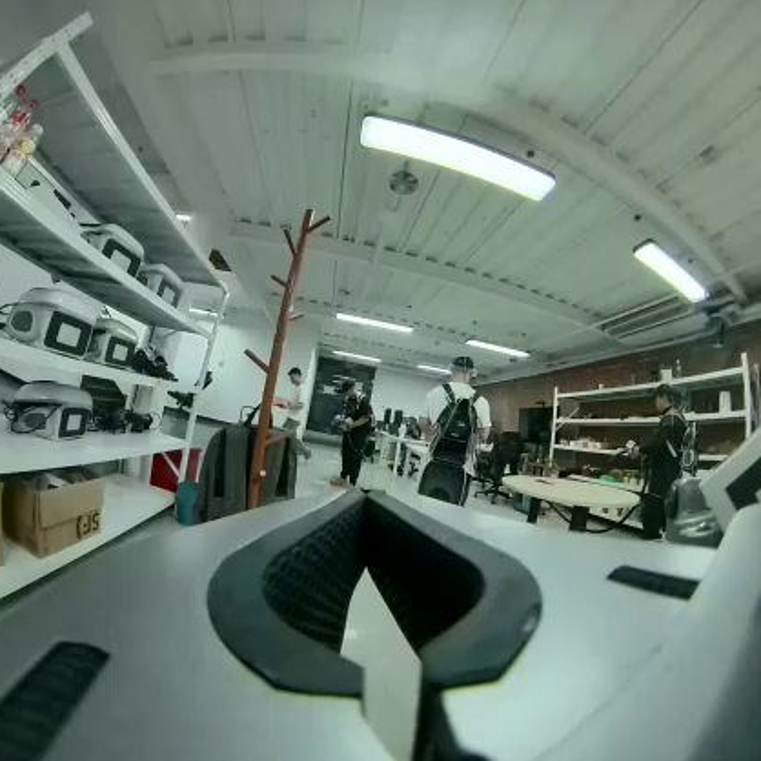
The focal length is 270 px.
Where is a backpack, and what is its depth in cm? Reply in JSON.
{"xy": [456, 425], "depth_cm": 169.1}
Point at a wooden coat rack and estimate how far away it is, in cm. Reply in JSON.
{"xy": [310, 228], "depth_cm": 84.7}
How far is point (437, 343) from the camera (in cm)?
524.8
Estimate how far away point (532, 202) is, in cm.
175.4
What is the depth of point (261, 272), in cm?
385.5
